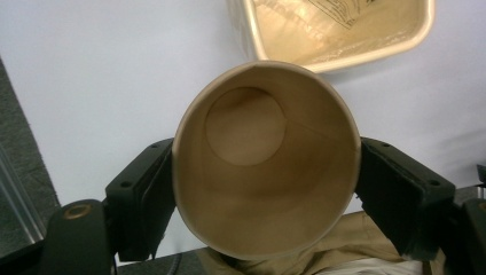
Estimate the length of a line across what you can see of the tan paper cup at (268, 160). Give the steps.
True size ≈ 6.8 cm
Edges: (173, 160), (359, 160)
Apparent size = 359 - 173 = 186 px
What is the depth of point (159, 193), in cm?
7.6
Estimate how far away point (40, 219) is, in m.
1.00
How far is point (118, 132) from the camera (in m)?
0.35
